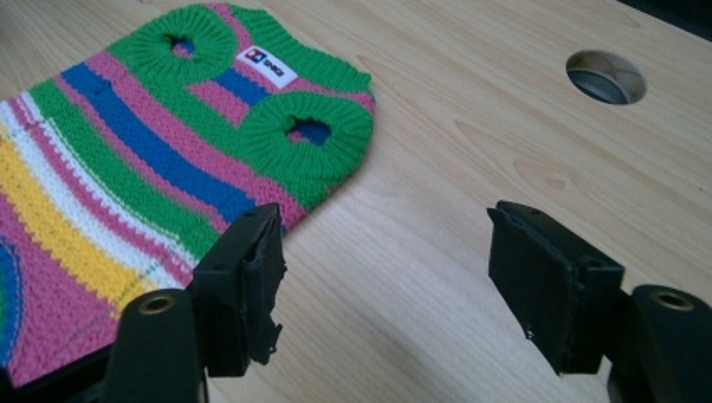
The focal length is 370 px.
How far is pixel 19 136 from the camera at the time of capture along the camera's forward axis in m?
0.182

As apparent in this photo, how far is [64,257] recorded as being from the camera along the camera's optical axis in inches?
6.05

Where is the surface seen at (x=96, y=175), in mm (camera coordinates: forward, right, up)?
(174, -124, 13)

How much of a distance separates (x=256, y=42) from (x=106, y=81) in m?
0.086

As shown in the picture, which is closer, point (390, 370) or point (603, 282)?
point (603, 282)

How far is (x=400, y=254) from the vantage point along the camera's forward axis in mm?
167

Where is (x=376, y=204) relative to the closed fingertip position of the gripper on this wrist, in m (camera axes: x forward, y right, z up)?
(0.066, 0.002, 0.007)

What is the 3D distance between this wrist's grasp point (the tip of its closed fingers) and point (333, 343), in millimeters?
62

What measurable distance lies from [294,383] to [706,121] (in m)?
0.271

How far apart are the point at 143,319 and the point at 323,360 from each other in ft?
0.312

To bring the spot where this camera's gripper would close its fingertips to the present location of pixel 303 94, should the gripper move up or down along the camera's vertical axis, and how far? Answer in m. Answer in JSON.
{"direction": "up", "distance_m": 0.067}

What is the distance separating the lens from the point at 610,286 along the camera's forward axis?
0.219ft

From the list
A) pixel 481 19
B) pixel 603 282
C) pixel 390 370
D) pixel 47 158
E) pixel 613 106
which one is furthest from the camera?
pixel 481 19

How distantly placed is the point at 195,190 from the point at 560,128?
20.0cm

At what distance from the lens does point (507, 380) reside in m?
0.143

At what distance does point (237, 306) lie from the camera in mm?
69

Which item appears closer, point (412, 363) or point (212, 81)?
point (412, 363)

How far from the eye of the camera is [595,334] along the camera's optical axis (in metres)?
0.070

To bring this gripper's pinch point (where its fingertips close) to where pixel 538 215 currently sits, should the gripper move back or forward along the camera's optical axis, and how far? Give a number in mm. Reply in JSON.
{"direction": "back", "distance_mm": 23}

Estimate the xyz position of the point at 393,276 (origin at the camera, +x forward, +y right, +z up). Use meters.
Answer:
(0.162, 0.017, -0.033)

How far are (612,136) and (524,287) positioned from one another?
172mm

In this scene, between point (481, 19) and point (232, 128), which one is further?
point (481, 19)

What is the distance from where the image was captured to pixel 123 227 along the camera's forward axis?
16.1 cm

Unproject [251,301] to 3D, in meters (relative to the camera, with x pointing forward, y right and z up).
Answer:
(0.074, -0.021, -0.020)

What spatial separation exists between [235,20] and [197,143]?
0.096m

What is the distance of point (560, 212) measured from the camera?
0.595 ft

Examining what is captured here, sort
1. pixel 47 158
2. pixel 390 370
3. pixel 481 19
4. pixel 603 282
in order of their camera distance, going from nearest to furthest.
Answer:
pixel 603 282 < pixel 390 370 < pixel 47 158 < pixel 481 19
